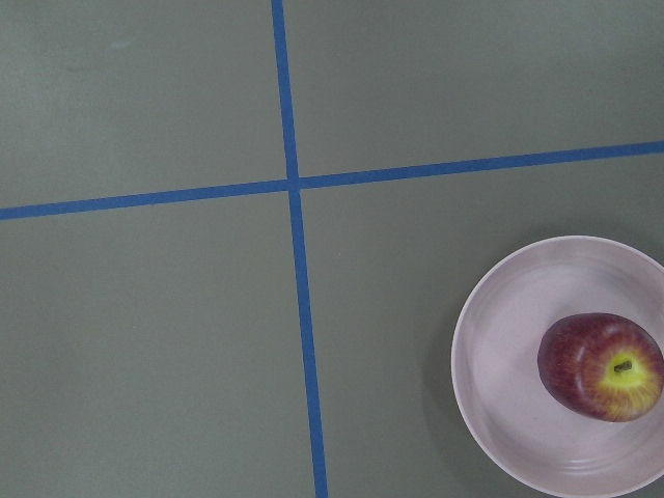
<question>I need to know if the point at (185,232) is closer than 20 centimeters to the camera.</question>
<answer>No.</answer>
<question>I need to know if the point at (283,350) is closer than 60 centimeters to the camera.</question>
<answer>Yes.</answer>
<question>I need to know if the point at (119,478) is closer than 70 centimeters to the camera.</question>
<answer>Yes.</answer>
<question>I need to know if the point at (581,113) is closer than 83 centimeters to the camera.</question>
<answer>Yes.</answer>
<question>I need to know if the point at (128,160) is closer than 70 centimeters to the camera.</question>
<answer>Yes.</answer>
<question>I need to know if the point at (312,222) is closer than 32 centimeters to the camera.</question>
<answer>No.</answer>
